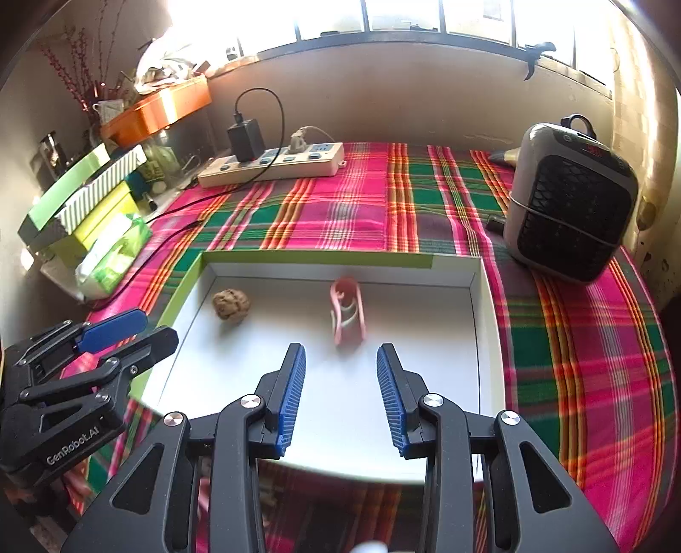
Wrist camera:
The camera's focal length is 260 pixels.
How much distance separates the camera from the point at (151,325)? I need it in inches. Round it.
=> 9 inches
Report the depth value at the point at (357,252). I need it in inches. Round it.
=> 8 inches
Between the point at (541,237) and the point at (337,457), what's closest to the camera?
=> The point at (337,457)
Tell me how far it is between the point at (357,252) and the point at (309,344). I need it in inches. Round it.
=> 3 inches
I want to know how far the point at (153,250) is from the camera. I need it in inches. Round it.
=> 12 inches
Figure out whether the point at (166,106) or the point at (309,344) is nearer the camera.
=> The point at (309,344)
